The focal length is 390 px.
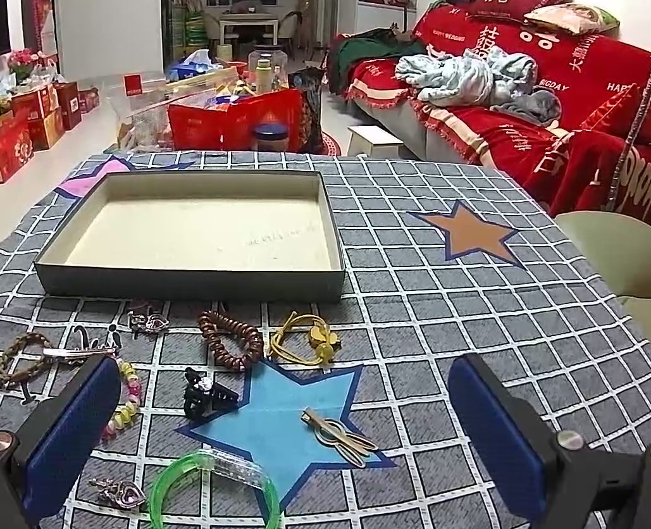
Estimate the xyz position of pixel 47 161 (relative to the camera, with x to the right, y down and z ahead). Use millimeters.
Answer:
(-1713, -637, 1907)

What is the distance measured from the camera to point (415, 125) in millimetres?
1751

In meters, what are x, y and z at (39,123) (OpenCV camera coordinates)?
(-1.871, -0.928, 1.937)

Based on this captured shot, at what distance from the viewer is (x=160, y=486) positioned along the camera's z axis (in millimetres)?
185

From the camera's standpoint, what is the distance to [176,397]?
24.8 cm

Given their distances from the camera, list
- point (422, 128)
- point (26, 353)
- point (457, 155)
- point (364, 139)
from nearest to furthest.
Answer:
point (26, 353) → point (457, 155) → point (422, 128) → point (364, 139)

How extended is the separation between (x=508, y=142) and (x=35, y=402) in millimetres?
1381

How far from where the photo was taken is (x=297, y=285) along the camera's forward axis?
329 mm

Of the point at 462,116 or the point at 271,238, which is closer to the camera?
the point at 271,238

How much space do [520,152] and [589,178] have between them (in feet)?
1.10

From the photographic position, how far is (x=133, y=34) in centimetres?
373.5

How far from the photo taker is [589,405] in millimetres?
263

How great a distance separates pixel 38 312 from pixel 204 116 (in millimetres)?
683

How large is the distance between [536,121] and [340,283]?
61.02 inches

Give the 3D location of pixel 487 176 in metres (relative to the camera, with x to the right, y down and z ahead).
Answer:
(0.289, -0.150, 0.634)

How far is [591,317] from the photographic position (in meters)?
0.35

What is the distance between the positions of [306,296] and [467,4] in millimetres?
2745

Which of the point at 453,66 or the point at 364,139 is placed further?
the point at 364,139

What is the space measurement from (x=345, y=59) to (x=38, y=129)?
224.1 centimetres

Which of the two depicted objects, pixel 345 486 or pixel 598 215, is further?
pixel 598 215

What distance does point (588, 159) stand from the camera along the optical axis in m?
0.81

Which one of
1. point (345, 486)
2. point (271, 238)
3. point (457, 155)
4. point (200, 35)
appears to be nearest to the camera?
point (345, 486)

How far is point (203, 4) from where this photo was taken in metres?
4.67
